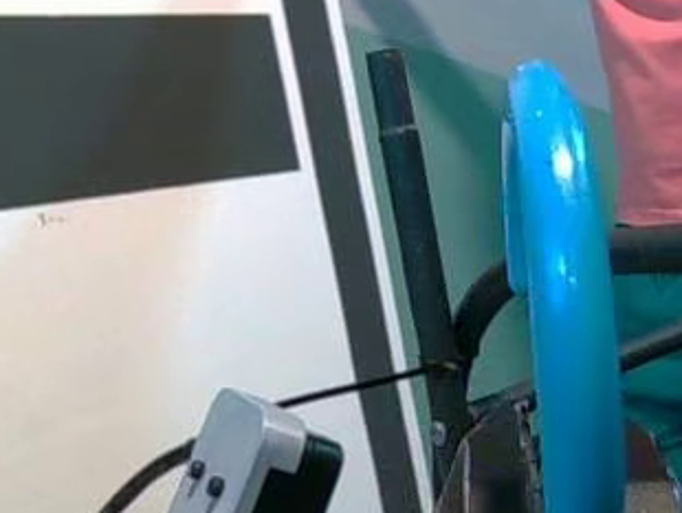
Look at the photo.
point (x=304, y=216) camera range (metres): 1.2
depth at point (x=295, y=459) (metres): 0.2
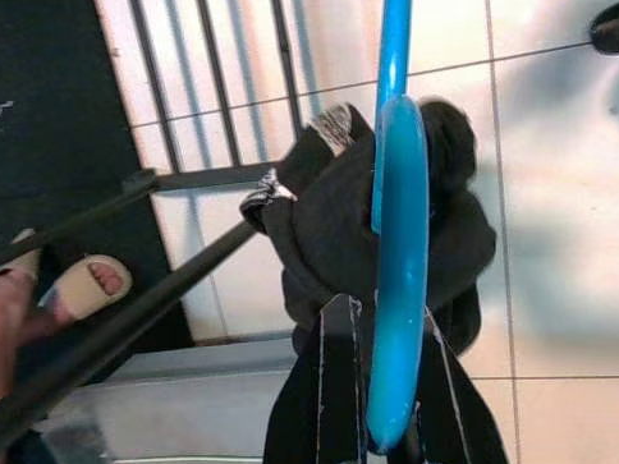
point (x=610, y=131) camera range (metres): 0.7
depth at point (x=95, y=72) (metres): 0.9
